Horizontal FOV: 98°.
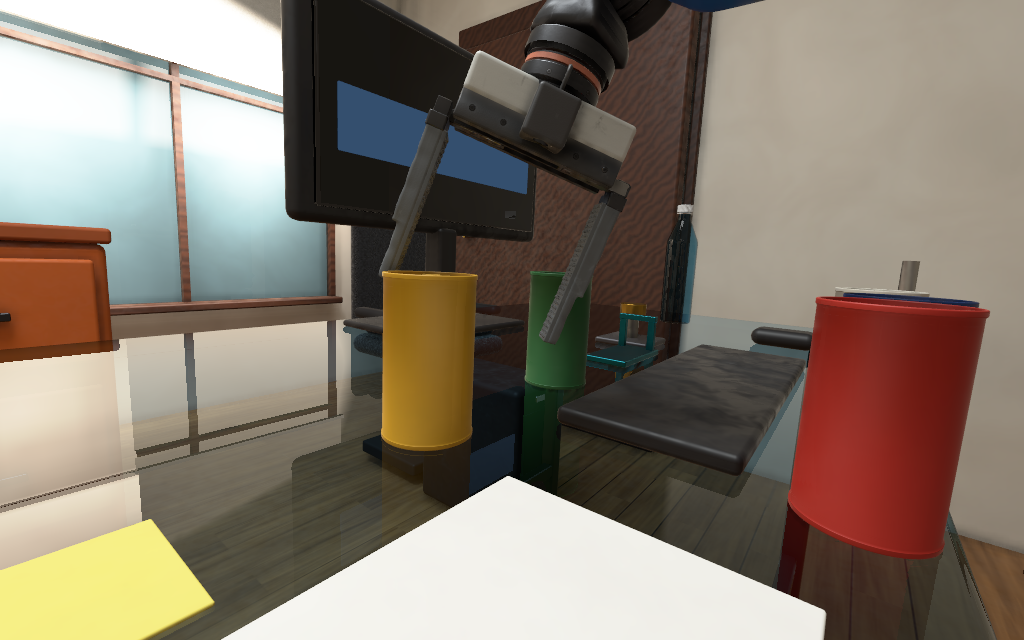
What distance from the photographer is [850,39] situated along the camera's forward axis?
5.276ft

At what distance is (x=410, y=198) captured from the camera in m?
0.333

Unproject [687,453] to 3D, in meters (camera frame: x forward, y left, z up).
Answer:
(0.303, -0.119, -0.091)

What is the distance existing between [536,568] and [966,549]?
204.6 cm

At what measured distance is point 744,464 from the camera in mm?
288

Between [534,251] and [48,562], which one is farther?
[534,251]

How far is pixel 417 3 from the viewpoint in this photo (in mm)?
2943

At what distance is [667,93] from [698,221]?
558 millimetres

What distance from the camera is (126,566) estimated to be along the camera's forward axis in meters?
0.182

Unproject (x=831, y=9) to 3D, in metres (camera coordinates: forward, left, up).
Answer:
(1.634, -1.171, 1.138)

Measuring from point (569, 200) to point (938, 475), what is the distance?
83.91 inches

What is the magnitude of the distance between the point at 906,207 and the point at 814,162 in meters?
0.338

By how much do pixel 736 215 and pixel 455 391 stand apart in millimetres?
1920

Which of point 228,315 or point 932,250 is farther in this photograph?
point 228,315

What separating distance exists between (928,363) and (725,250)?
1893mm

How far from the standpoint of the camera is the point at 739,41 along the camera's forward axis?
182.3 centimetres

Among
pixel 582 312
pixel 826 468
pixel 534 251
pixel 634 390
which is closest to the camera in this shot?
pixel 826 468

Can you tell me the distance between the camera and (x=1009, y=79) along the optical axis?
1383 mm

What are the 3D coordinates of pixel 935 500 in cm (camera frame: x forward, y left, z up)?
(21.0, -19.9, -8.5)

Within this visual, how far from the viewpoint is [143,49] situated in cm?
193.4

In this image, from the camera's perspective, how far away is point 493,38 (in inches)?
100.34

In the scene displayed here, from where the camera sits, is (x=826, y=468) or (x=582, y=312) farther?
(x=582, y=312)

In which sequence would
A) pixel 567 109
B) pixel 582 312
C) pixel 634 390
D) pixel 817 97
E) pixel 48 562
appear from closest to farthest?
pixel 48 562 → pixel 567 109 → pixel 634 390 → pixel 582 312 → pixel 817 97
